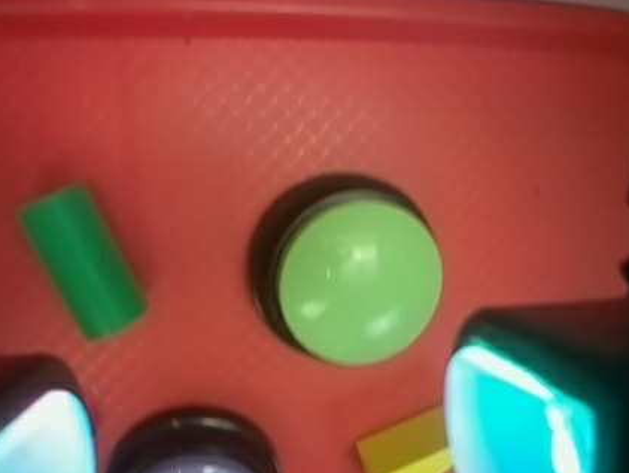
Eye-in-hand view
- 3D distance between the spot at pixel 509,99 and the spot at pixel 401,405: 161mm
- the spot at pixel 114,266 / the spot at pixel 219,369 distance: 74mm
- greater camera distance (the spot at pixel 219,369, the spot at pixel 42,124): the spot at pixel 219,369
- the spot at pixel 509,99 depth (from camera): 237mm
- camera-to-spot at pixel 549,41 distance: 233mm
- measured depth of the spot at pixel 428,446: 239mm
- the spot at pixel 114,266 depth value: 187mm
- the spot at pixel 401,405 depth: 259mm
